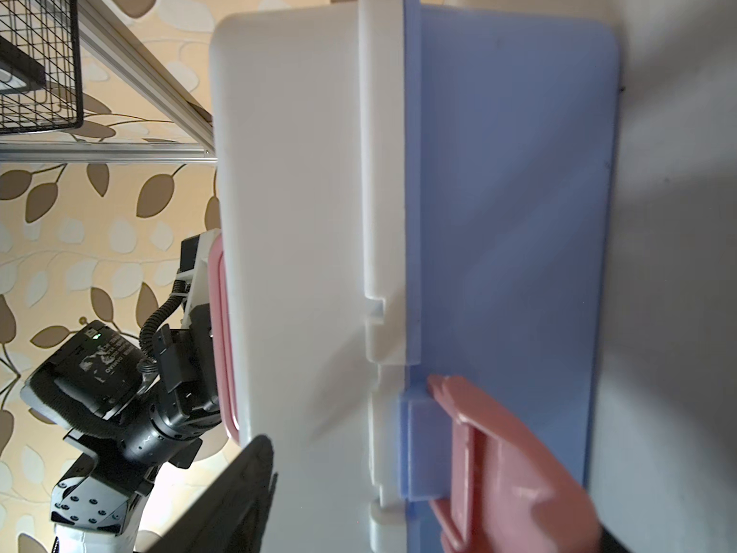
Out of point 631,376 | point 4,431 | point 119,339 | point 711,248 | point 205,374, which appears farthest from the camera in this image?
point 4,431

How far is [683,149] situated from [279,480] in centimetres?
14.7

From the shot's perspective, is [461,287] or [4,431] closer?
[461,287]

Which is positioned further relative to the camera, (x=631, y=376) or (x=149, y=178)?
(x=149, y=178)

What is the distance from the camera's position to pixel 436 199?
0.301 ft

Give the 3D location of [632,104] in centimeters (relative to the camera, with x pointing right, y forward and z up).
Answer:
(7.9, 9.0, 4.8)

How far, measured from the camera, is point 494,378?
0.10 metres

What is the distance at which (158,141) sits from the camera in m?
0.75

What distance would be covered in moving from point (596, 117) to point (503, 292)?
5.7 centimetres

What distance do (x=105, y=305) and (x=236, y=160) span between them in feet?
2.95

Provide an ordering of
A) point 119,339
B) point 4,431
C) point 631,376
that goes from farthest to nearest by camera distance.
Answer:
point 4,431, point 119,339, point 631,376

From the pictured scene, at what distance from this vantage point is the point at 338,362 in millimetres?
99

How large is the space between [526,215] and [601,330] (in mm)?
48

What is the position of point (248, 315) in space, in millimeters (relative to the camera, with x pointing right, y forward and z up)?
(-37, 102, -11)

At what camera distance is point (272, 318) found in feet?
0.33

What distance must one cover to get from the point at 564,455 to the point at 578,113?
0.11m

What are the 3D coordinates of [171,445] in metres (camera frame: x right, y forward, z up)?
(-0.163, 0.278, -0.132)

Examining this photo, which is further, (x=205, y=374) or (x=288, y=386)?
(x=205, y=374)

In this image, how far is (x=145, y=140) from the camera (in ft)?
2.44

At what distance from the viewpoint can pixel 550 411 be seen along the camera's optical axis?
0.11 m

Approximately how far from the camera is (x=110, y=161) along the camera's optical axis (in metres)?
0.79

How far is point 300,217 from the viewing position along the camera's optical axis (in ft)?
0.31

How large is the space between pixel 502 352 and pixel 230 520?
0.273 ft
